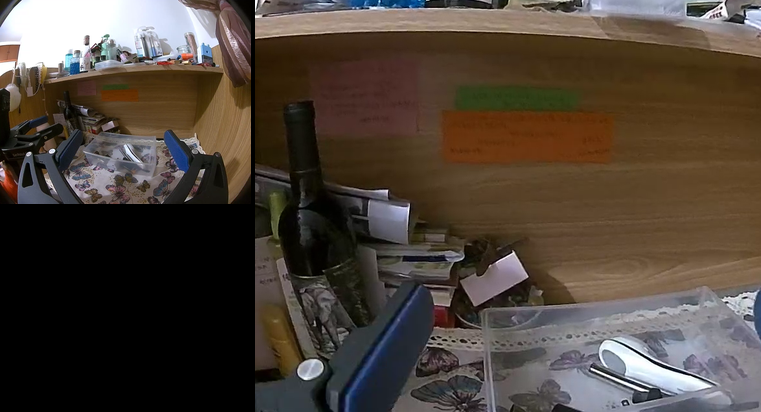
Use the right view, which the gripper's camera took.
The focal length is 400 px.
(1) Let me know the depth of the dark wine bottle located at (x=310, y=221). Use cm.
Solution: 29.8 centimetres
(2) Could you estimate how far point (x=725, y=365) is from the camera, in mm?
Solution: 375 millimetres
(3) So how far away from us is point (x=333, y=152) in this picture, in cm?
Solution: 46.1 centimetres
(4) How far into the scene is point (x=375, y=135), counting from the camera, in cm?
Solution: 45.8 centimetres
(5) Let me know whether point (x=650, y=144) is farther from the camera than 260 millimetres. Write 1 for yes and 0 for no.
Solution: 1
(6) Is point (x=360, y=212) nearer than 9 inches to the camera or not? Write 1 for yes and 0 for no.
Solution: 0
